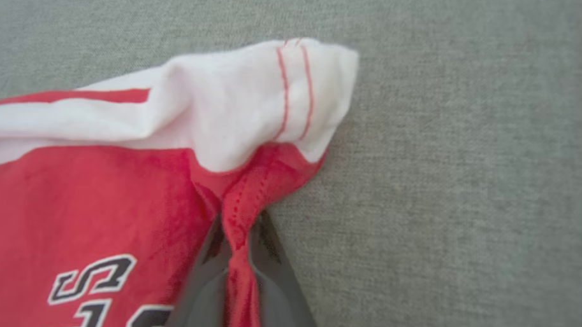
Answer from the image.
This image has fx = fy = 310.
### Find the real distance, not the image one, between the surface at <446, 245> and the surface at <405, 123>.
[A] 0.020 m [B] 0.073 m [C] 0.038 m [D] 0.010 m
C

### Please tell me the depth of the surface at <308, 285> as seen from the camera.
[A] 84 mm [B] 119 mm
A

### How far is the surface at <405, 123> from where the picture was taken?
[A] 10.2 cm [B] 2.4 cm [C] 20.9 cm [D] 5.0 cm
A

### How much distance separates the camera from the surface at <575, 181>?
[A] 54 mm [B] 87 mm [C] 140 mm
B

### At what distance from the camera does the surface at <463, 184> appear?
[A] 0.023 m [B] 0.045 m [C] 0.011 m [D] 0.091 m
D

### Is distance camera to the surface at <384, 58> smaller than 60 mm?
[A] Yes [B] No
B

